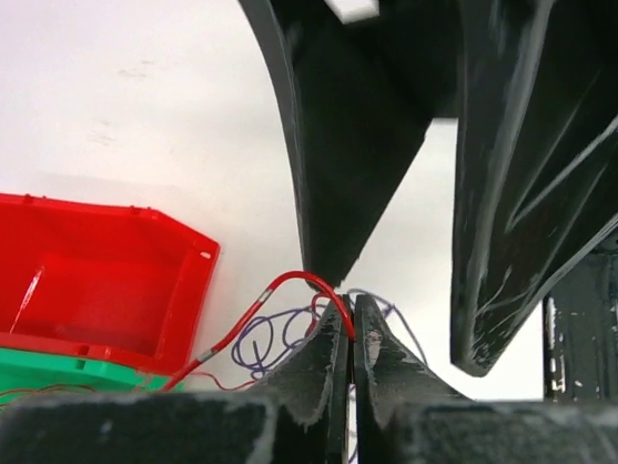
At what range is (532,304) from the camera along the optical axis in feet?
0.38

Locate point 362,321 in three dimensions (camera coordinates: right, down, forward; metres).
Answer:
(0.013, 0.022, 0.114)

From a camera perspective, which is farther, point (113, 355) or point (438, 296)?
point (438, 296)

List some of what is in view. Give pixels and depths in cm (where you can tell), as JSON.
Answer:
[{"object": "red cable", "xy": [317, 281]}, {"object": "red bin", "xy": [70, 281], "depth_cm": 45.7}]

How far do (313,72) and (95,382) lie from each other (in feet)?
1.01

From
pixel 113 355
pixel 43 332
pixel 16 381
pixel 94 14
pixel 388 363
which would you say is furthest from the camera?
pixel 94 14

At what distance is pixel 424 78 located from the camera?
0.16 m

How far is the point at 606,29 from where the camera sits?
3.75 inches

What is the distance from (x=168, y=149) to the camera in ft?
1.70

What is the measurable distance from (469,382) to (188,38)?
1.614ft

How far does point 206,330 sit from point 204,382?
4.5cm

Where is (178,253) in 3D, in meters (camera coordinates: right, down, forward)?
(-0.114, 0.019, 0.435)

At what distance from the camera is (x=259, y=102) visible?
21.14 inches

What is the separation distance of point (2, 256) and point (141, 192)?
0.423 feet

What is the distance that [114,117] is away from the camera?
1.773 feet

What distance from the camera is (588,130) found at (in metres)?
0.10

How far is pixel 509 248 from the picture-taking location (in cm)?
10.5

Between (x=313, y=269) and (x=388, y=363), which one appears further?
(x=313, y=269)
